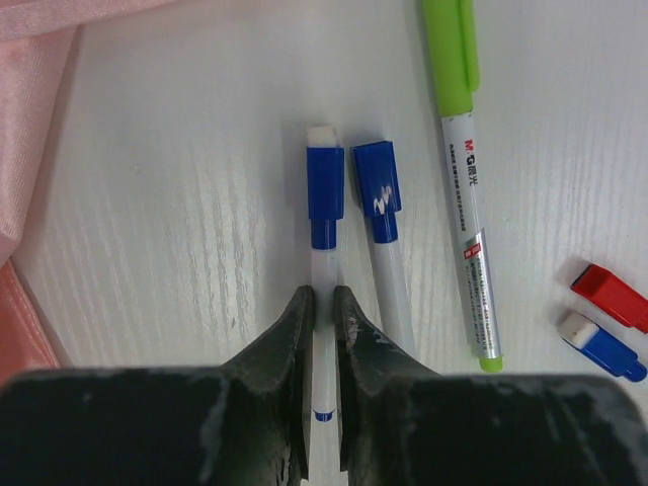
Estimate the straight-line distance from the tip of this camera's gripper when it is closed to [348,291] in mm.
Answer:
18

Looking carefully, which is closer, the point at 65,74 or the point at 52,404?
the point at 52,404

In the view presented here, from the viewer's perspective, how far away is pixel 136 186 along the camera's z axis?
0.135m

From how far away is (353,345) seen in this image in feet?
0.291

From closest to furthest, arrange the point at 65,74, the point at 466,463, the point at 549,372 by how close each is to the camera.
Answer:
the point at 466,463
the point at 65,74
the point at 549,372

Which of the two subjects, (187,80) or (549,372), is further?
(549,372)

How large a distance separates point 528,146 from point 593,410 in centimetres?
12.8

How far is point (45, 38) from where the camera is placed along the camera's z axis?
0.380 ft

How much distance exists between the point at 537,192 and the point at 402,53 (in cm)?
7.0

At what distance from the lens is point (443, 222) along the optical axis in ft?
0.477

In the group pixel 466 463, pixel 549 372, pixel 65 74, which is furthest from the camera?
pixel 549 372

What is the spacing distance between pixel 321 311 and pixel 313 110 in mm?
71

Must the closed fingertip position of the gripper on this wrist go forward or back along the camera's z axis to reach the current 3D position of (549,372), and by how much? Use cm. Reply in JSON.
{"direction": "forward", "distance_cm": 2.2}

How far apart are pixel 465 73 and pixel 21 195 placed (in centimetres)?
14.8

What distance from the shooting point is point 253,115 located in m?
0.131

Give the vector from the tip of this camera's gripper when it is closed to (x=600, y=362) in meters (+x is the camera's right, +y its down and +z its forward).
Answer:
(0.110, 0.029, 0.006)

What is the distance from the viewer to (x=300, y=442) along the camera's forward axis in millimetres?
78

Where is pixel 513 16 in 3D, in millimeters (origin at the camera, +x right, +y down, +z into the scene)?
(60, -74, 128)

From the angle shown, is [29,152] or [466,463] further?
[29,152]

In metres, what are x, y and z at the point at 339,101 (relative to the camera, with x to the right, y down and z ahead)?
(0.003, -0.047, 0.132)

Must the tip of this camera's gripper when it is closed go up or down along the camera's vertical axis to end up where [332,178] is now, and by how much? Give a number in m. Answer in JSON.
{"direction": "up", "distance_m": 0.040}

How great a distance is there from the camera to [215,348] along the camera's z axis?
0.505 feet

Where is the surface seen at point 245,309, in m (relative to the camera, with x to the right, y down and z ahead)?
(-0.032, 0.026, 0.150)

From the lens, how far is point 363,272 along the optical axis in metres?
0.149

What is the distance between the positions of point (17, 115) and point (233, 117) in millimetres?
65

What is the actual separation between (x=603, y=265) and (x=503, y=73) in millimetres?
86

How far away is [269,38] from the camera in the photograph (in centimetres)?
12.5
